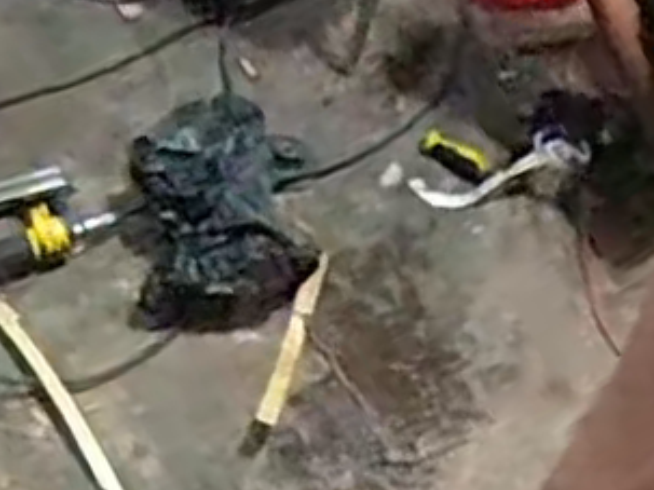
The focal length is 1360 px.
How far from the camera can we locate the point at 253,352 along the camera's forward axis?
1579 mm

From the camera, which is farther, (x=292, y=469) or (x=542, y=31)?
(x=542, y=31)

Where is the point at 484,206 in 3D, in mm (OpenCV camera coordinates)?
(195, -49, 1720)

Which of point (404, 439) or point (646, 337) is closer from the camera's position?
point (646, 337)

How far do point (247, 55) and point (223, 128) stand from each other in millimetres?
239

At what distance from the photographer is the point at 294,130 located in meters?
1.779

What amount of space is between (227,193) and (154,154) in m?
0.098

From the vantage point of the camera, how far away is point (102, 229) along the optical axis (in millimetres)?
1628

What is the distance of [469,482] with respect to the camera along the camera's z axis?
1491mm

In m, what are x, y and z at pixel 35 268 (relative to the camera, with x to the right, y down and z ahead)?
(-0.343, 0.028, 1.586)

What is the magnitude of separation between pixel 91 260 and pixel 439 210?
0.444 meters

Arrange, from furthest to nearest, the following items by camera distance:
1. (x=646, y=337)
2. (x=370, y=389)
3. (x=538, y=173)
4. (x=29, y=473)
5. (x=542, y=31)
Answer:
(x=542, y=31)
(x=538, y=173)
(x=370, y=389)
(x=29, y=473)
(x=646, y=337)

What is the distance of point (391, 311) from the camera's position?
5.345 ft

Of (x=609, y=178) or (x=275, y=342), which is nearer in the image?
(x=275, y=342)

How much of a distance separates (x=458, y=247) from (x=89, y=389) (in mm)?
493

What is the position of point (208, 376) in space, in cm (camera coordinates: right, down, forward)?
(-13.6, 15.0, 155.3)

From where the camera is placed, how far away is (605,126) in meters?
1.798

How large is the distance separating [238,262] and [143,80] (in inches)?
15.77

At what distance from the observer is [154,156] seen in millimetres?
1592

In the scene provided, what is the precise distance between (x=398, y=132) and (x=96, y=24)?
1.493 ft

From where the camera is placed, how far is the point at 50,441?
1441 mm

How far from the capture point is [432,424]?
154.7 cm

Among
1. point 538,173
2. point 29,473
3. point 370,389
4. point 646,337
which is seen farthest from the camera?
point 538,173
